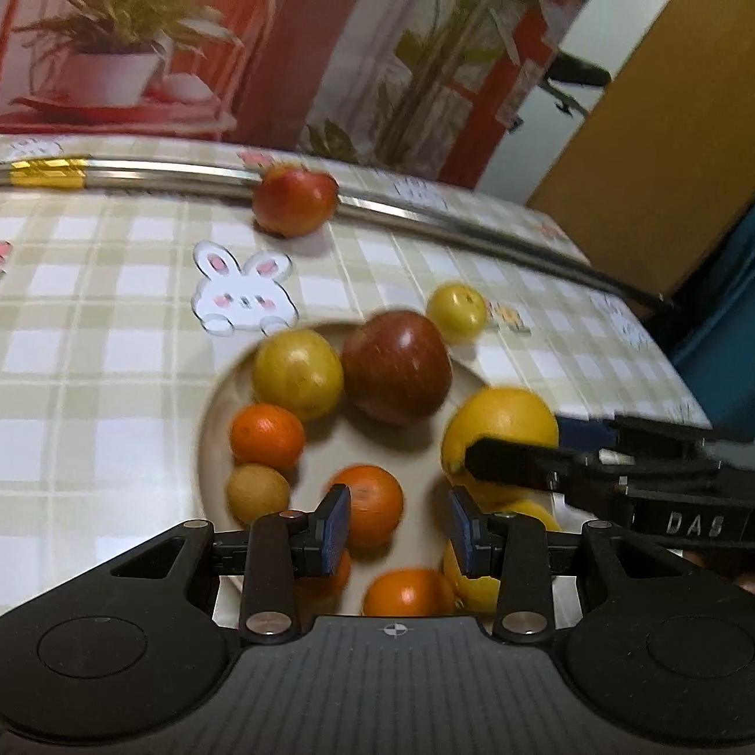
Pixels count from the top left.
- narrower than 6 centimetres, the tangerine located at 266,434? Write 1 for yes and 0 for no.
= 1
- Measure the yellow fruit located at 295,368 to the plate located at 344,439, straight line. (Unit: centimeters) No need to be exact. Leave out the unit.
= 6
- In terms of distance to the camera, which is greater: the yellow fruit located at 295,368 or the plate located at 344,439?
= plate
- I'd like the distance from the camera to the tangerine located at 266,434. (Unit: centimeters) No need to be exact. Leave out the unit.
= 18
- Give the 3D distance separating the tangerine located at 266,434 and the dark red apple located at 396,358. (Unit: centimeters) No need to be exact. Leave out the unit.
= 7
